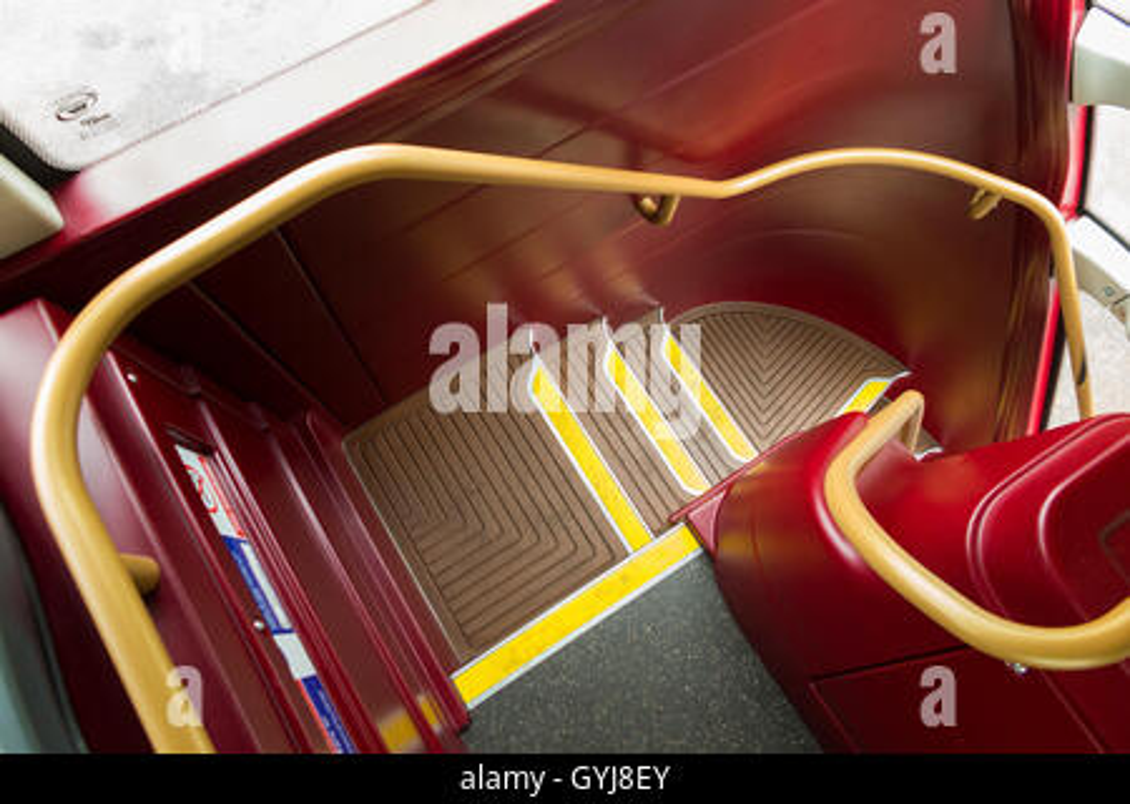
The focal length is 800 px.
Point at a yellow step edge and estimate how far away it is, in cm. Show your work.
Pixel: (576, 614)
Opposite edges: (460, 692), (691, 536)
Size in the image = √((691 − 460)² + (692 − 536)²) = 279 px
Real size ≈ 56.0 cm
Depth = focal length × real size / size in the image = 800 × 56.0 / 279 = 160.6 cm
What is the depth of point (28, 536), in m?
0.860
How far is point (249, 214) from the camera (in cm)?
79.7
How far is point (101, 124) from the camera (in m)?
1.010
